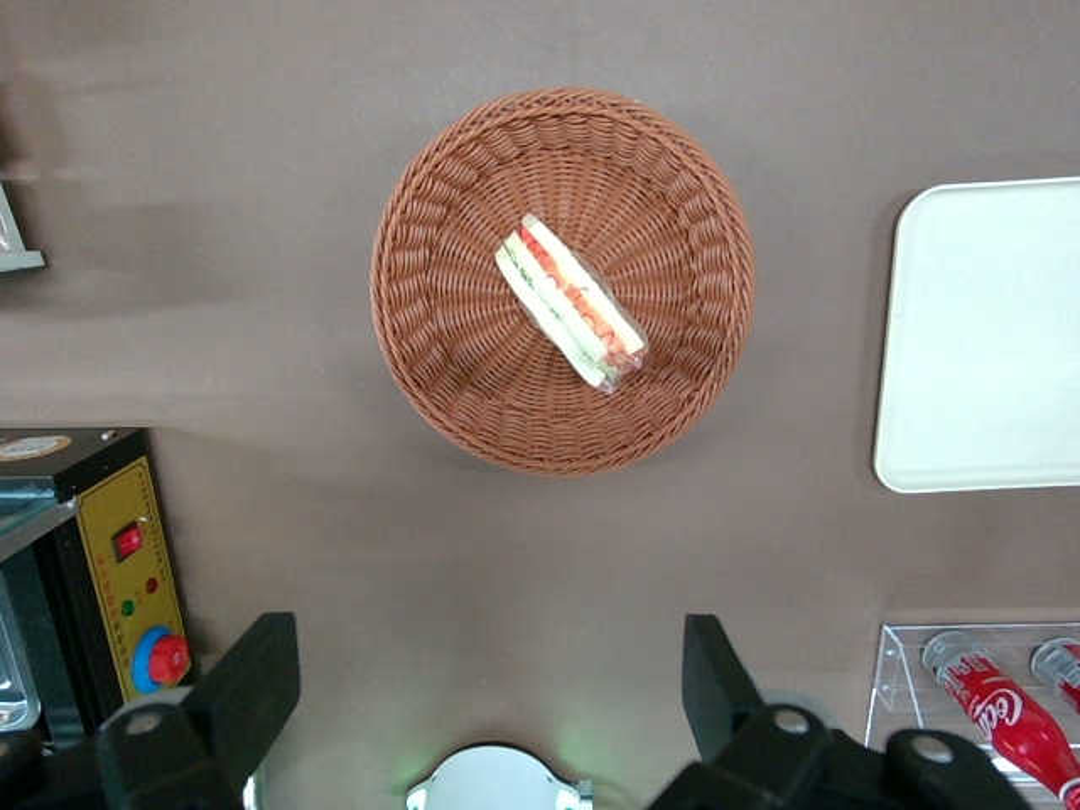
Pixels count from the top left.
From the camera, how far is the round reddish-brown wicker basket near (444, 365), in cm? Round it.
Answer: 55 cm.
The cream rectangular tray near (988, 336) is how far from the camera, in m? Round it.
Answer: 0.55 m.
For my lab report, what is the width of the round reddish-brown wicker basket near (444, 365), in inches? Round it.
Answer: 11 in.
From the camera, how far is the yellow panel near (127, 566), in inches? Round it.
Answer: 22 in.
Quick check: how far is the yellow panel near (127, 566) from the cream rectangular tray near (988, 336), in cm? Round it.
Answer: 76 cm.
